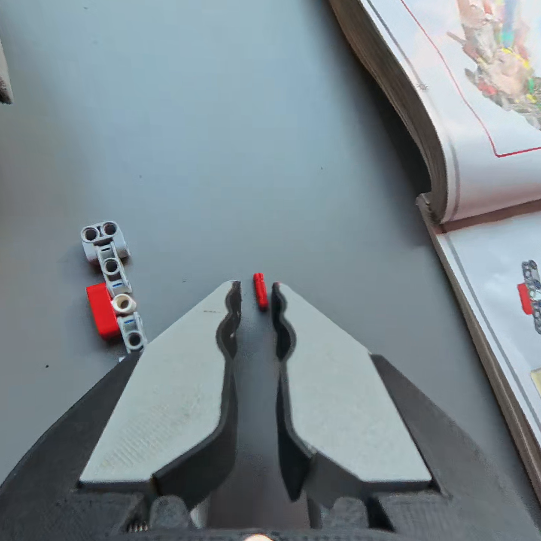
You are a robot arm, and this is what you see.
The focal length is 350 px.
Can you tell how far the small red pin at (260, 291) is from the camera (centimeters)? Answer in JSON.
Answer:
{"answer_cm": 15.1}
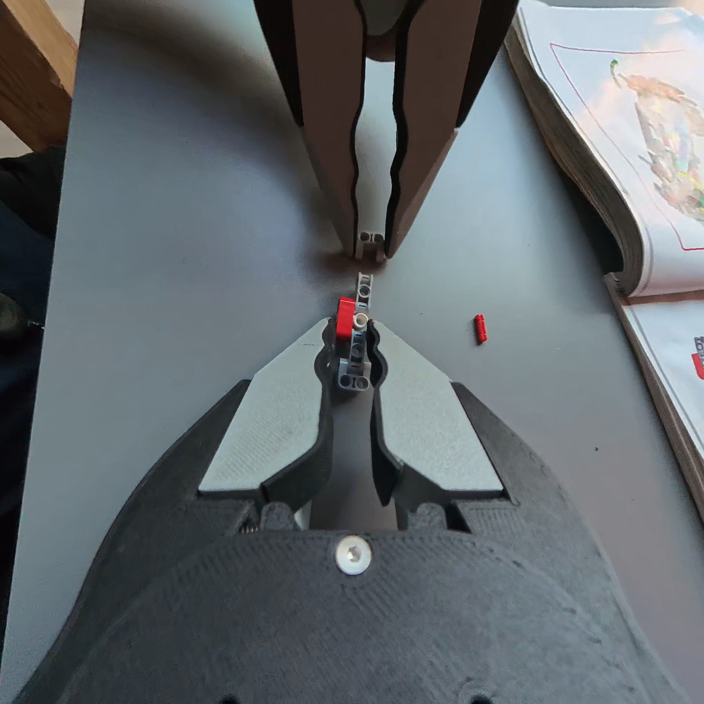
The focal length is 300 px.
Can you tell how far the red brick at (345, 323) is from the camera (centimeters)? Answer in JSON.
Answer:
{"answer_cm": 14.7}
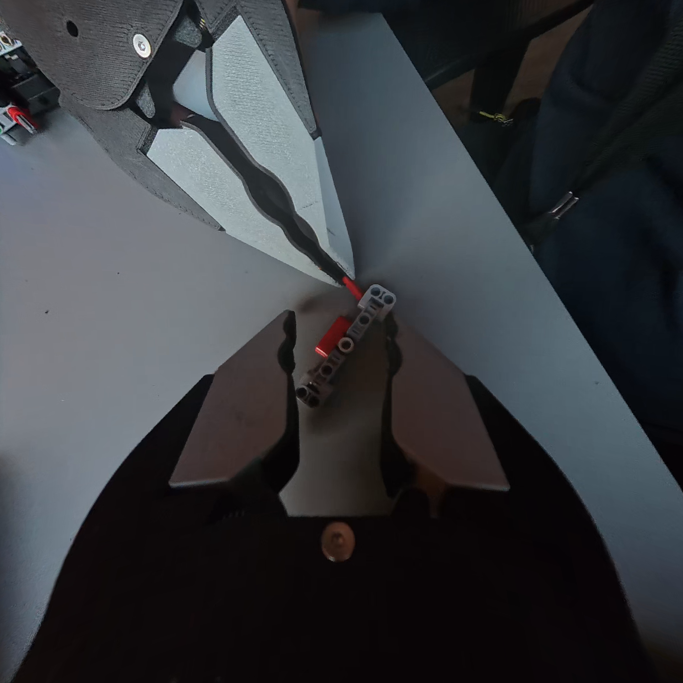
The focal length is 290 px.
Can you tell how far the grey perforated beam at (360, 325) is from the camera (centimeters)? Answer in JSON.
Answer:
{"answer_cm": 14.9}
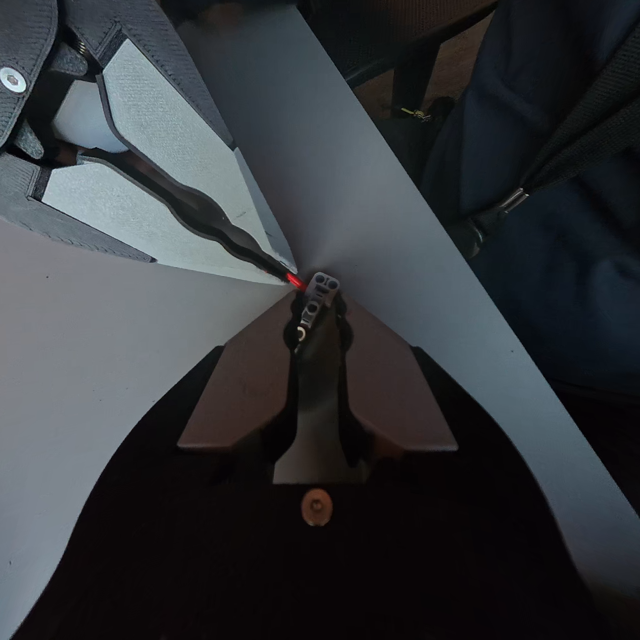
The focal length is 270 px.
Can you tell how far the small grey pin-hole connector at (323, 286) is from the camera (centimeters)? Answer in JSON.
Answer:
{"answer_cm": 14.8}
